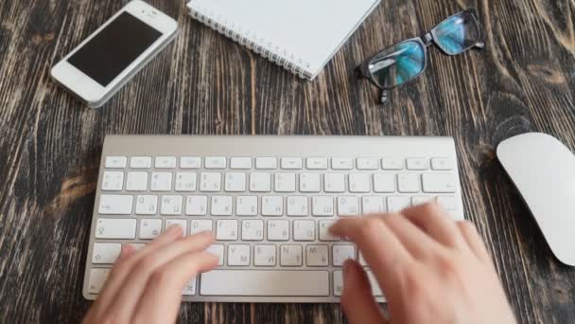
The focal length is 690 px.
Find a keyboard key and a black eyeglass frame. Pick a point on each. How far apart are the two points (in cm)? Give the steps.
Keyboard key: pixel (265, 282), depth ~ 51.8 cm
Black eyeglass frame: pixel (425, 45), depth ~ 60.3 cm
Offset across the image ~ 23.5 cm
Depth offset = 60.3 - 51.8 = 8.5 cm
Straight-line distance = sqrt(offset across the image**2 + depth offset**2) = sqrt(23.5**2 + 8.5**2) = 25.0 cm
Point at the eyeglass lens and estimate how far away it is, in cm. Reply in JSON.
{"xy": [398, 63], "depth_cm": 59.7}
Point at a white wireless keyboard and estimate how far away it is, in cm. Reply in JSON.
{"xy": [262, 204], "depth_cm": 53.8}
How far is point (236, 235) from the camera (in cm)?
52.8
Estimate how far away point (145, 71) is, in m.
0.596
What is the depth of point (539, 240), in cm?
54.1
